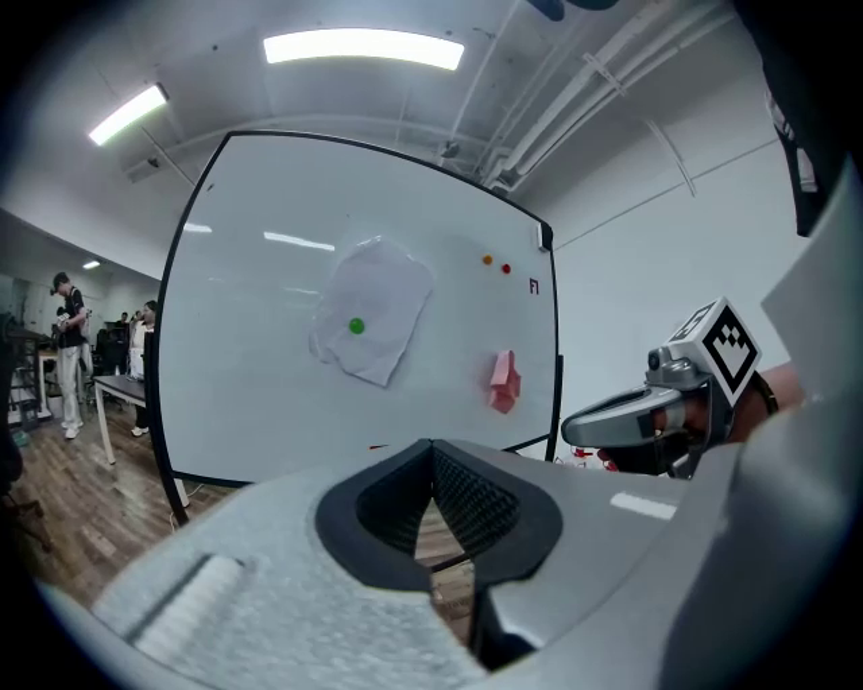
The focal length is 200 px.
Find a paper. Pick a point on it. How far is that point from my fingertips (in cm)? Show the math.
Where the fingertips would meet: pixel (445, 436), depth ≈ 11.0 cm
Paper: pixel (374, 307), depth ≈ 43.8 cm
Ahead = object depth - fingertip depth = 43.8 - 11.0 = 32.8 cm
Right of the fingertips ≈ -13.4 cm
Down from the fingertips ≈ -13.1 cm
Distance = √(ahead² + right² + down²) = √(32.8² + (-13.4)² + (-13.1)²) = 37.8 cm
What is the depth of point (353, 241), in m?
0.426
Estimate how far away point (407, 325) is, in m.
0.467
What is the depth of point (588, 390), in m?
1.336
